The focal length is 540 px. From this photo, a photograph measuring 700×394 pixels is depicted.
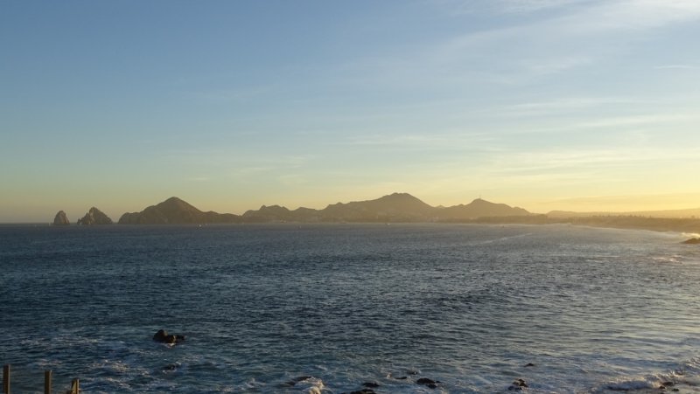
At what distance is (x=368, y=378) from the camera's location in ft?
111

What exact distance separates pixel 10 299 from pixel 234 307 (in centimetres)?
2899

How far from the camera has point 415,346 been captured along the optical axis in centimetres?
4153

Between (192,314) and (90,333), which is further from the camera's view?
(192,314)

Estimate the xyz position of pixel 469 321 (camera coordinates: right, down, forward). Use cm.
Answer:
(1124, 1177, 5044)

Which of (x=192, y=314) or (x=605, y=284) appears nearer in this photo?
(x=192, y=314)

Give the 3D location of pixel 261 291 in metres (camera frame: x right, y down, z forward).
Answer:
(-11.92, 12.68, 71.94)

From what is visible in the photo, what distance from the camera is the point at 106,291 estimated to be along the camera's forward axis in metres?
71.7

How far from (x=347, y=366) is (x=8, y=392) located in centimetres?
1953

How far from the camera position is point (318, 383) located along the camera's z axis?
32.5 meters

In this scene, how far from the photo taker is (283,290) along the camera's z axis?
72500 mm

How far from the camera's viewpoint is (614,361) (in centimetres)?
3631

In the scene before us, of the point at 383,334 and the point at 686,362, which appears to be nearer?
the point at 686,362

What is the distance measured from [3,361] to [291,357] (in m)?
20.0

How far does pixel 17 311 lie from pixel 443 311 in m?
45.0

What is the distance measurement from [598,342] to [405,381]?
702 inches

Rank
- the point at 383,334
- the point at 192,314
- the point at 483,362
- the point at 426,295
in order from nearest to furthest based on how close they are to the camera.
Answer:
the point at 483,362, the point at 383,334, the point at 192,314, the point at 426,295

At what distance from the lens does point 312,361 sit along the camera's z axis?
37.6 metres

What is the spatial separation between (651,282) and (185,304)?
64.2m

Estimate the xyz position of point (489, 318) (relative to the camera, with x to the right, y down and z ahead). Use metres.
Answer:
(13.54, 11.80, 52.03)

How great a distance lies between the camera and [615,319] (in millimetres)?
50438

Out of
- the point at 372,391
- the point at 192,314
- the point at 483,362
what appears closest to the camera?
the point at 372,391

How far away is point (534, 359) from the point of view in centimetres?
3728
